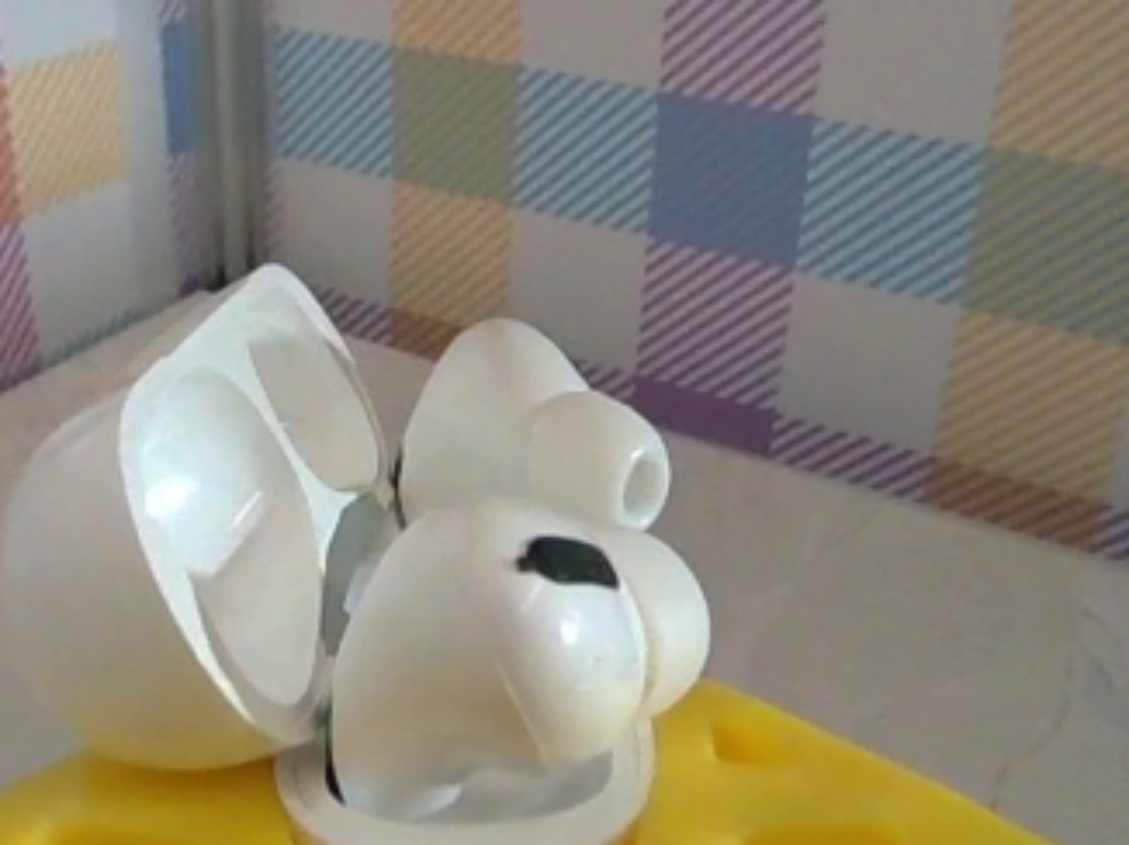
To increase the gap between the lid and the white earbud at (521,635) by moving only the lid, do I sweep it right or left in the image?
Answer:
Left
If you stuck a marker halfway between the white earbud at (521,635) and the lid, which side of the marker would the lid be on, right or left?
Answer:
Left
